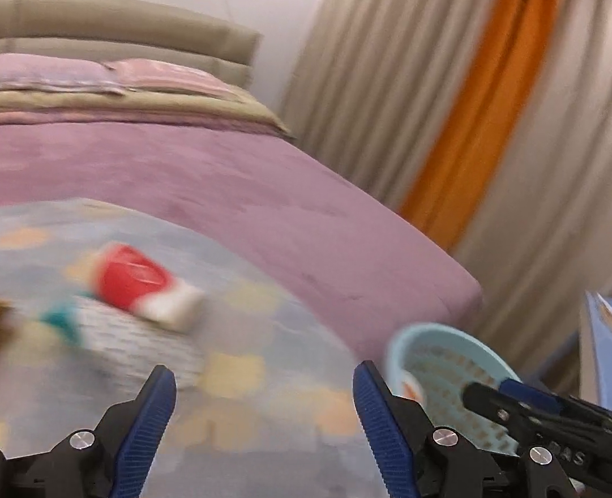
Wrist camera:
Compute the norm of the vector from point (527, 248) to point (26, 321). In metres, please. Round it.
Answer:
1.9 meters.
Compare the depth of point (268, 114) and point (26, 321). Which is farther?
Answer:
Point (268, 114).
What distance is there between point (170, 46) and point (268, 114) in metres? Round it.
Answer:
0.8 meters.
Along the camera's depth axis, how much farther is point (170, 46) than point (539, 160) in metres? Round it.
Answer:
0.3 meters.
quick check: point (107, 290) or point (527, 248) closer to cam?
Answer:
Point (107, 290).
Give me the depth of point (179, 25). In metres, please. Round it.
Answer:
1.7 meters.
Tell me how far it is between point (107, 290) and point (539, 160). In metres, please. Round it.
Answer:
1.9 meters.
